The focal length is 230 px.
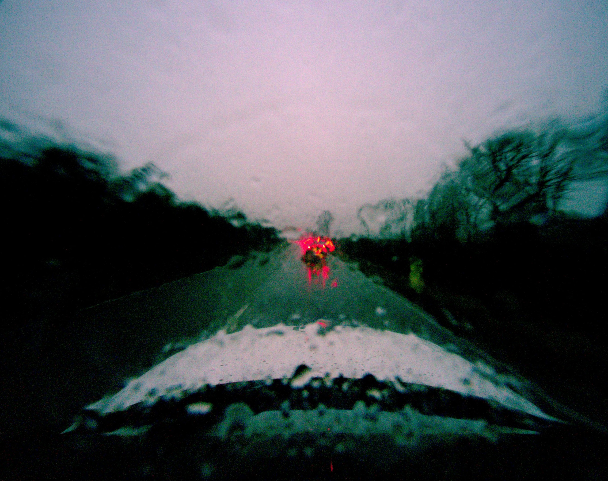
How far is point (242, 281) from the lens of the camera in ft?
28.9

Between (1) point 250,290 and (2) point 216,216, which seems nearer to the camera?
(1) point 250,290

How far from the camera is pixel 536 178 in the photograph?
26477 mm

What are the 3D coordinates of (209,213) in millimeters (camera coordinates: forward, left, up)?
(24421, 10623, 2686)

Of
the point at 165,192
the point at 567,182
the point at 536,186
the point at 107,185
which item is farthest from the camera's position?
the point at 536,186

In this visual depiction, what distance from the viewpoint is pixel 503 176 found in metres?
25.4

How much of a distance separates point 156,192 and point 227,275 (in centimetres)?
1280

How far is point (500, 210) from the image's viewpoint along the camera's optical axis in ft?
115

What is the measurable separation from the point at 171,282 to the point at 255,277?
10.5 ft

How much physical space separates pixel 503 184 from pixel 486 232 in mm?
11127

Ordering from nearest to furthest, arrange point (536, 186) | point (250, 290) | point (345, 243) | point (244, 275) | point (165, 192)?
point (250, 290), point (244, 275), point (165, 192), point (536, 186), point (345, 243)

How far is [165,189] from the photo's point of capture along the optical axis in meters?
19.0

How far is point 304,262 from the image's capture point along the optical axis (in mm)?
16892

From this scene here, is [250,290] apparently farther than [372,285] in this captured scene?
No

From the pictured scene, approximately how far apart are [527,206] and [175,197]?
1363 inches

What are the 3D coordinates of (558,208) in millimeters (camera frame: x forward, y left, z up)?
(24652, -27131, 3225)

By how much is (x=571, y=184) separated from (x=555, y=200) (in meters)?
1.93

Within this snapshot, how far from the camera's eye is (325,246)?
1708 centimetres

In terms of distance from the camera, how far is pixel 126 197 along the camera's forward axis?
14147mm

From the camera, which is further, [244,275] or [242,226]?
[242,226]

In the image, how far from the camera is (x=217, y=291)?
699 cm

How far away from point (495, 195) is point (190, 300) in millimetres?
43605

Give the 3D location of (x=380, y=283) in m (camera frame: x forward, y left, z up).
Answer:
(8.06, -2.57, -1.54)
